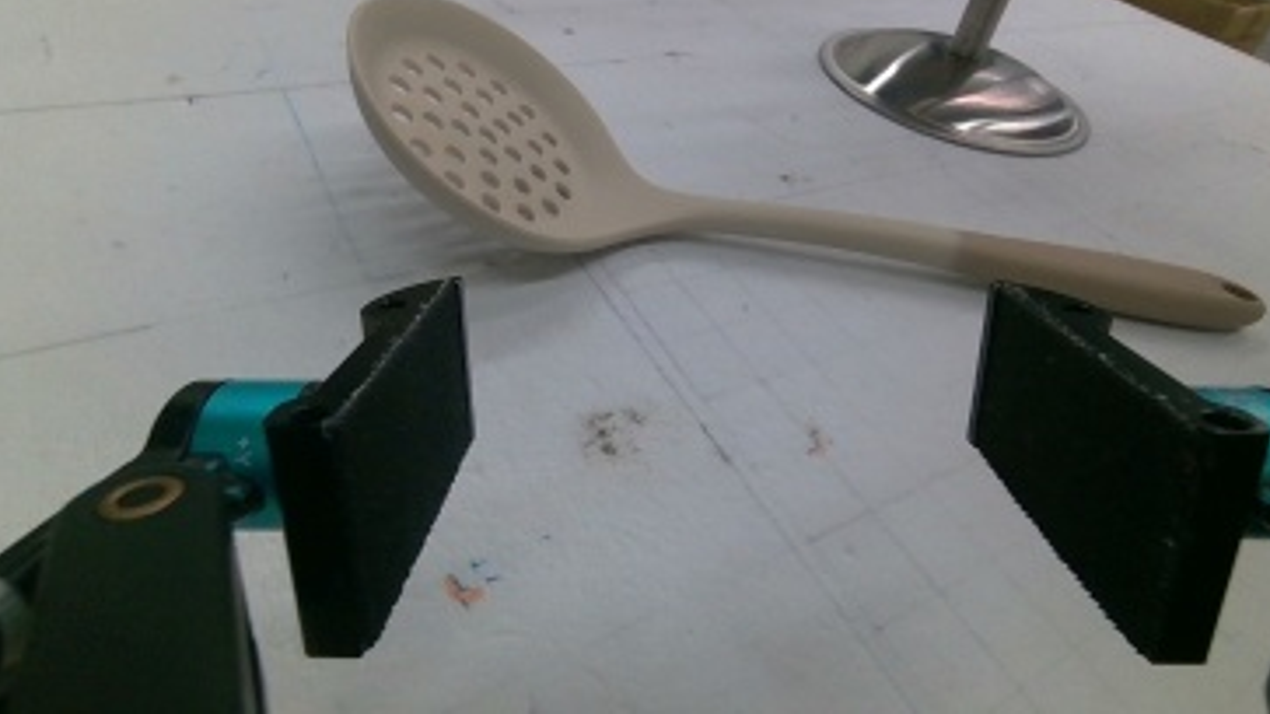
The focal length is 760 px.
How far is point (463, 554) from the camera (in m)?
0.164
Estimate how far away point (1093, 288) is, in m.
0.265
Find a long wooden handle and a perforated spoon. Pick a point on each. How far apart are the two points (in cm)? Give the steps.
Long wooden handle: pixel (1138, 285), depth ≈ 26.5 cm
Perforated spoon: pixel (488, 127), depth ≈ 25.1 cm
Difference across the image ≈ 23.1 cm
Depth difference = 26.5 - 25.1 = 1.4 cm
Distance = √(difference across the image² + depth difference²) = √(23.1² + 1.4²) = 23.1 cm
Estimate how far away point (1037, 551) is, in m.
0.190
